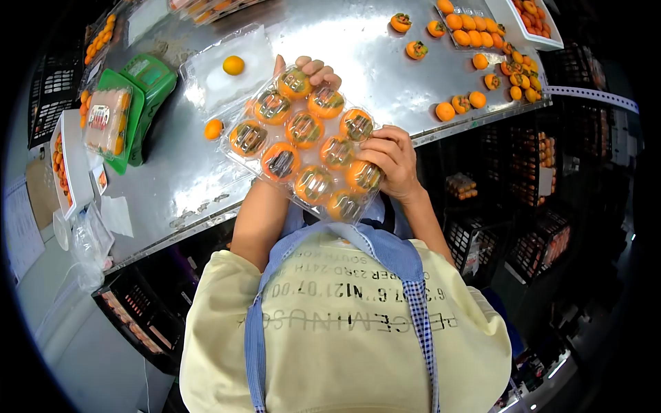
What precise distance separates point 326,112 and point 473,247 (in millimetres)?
1318

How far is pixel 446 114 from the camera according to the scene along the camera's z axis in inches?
15.74

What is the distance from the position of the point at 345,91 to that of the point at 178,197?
0.505 meters

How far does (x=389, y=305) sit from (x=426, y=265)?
7.7 centimetres

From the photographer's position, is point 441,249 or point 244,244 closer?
point 244,244

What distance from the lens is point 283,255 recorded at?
8.57 inches

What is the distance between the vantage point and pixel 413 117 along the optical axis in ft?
1.457

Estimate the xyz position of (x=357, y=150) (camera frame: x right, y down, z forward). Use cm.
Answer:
(4.2, -7.7, 29.0)

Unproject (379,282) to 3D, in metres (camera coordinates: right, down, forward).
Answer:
(0.053, 0.079, 0.201)

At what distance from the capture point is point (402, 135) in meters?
0.271

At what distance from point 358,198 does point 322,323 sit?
0.178m

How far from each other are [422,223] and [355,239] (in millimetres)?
156

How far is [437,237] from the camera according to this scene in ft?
1.120

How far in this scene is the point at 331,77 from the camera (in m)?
0.258

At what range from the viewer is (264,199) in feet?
1.034

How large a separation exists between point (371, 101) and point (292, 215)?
0.991 ft

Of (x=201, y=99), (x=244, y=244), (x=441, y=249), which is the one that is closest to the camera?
(x=244, y=244)

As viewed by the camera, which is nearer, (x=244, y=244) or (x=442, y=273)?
(x=442, y=273)

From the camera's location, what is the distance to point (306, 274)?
0.201 metres

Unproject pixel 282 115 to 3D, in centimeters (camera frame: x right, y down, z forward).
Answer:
(-5.7, -11.3, 25.0)

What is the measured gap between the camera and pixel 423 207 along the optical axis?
1.083 feet

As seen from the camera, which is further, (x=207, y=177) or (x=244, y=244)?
(x=207, y=177)

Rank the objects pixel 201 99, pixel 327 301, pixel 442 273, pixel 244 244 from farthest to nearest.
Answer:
pixel 201 99
pixel 244 244
pixel 442 273
pixel 327 301
